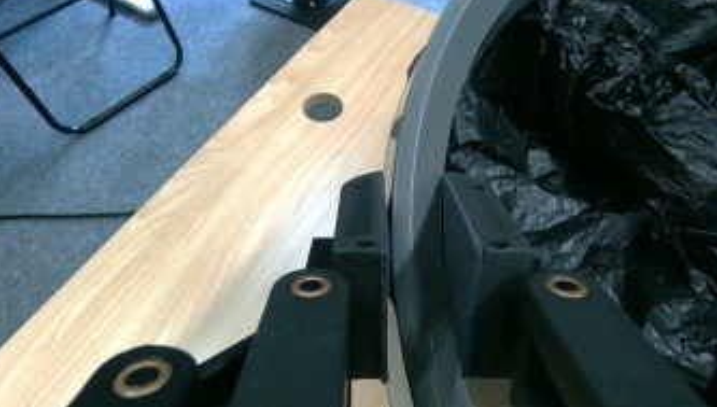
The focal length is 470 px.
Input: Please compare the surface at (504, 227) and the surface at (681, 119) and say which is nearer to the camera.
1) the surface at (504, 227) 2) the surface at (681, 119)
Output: 1
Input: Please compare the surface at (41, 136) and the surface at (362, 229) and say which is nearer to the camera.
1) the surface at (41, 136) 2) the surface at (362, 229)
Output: 2
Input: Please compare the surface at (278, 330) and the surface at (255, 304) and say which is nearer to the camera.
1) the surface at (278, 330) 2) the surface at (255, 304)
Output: 1
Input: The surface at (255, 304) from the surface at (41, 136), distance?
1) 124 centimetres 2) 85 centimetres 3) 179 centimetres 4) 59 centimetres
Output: 1
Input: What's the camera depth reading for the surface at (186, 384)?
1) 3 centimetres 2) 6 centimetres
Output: 2
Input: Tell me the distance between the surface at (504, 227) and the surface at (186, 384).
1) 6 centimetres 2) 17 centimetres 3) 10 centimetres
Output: 1
